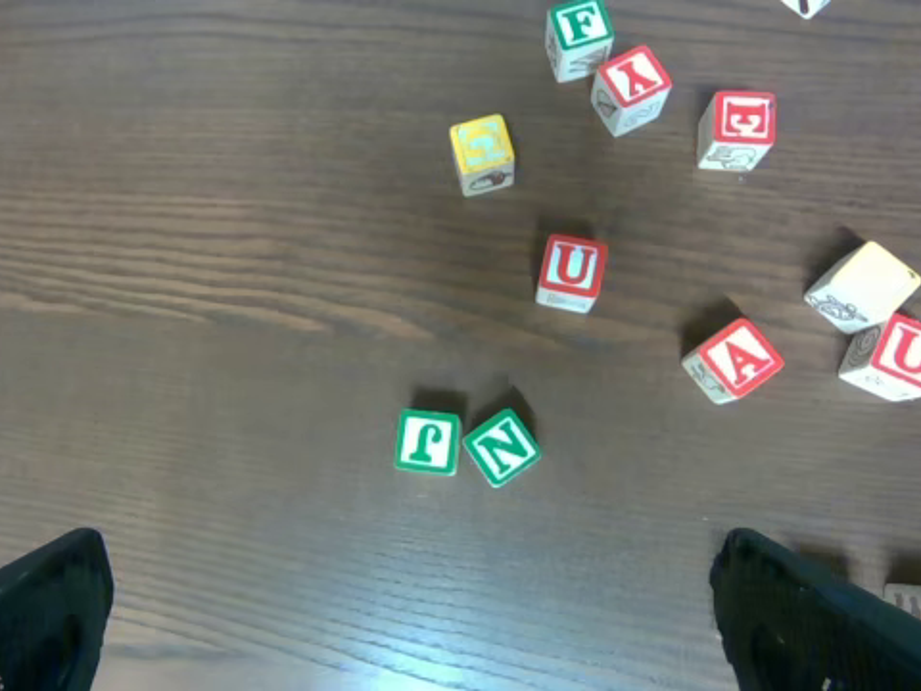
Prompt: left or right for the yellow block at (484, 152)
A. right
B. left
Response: A. right

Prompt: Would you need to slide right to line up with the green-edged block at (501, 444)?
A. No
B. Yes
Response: B. Yes

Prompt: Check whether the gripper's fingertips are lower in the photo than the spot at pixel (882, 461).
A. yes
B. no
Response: A. yes

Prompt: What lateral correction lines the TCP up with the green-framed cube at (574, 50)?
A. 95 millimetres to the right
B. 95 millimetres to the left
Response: A. 95 millimetres to the right

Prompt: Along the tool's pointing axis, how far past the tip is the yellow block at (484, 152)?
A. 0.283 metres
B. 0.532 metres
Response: A. 0.283 metres

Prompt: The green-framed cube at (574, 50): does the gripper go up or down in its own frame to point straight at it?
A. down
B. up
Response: B. up

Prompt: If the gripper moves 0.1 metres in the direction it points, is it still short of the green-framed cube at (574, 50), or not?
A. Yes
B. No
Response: A. Yes

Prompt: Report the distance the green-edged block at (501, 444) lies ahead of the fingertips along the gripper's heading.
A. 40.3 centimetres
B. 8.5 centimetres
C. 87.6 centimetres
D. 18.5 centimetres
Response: D. 18.5 centimetres

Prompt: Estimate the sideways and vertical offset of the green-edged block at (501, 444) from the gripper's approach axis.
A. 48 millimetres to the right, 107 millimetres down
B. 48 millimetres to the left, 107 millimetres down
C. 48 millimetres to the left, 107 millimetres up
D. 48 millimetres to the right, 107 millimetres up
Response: A. 48 millimetres to the right, 107 millimetres down

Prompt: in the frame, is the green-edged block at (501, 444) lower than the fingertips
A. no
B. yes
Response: A. no

